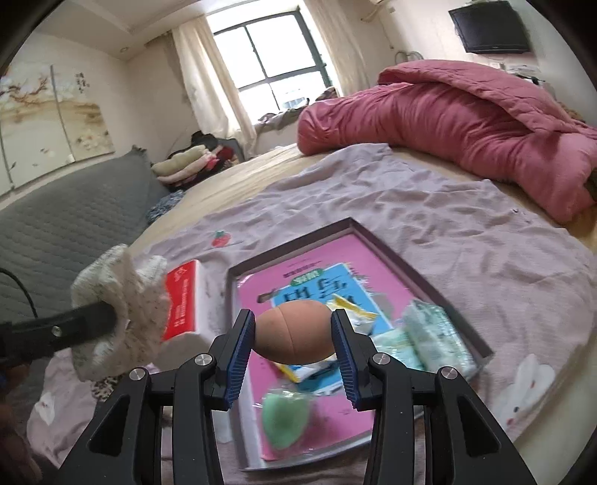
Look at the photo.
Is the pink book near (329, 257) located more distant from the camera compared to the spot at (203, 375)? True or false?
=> True.
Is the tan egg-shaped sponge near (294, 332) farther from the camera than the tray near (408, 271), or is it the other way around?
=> Of the tan egg-shaped sponge near (294, 332) and the tray near (408, 271), the one with the larger depth is the tray.
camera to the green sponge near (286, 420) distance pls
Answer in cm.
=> The camera depth at the green sponge near (286, 420) is 14 cm.
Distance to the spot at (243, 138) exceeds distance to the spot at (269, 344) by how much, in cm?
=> Relative to the camera, the spot at (243, 138) is deeper than the spot at (269, 344) by 230 cm.
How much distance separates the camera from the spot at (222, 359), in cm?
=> The distance from the camera to the spot at (222, 359) is 8 cm.
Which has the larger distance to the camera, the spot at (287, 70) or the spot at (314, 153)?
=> Comparing the spot at (287, 70) with the spot at (314, 153), the object at greater depth is the spot at (287, 70).
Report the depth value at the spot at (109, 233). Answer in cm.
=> Relative to the camera, the spot at (109, 233) sits at a depth of 91 cm.
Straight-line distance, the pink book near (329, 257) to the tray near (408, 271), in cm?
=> The segment joining the pink book near (329, 257) and the tray near (408, 271) has a length of 13 cm.
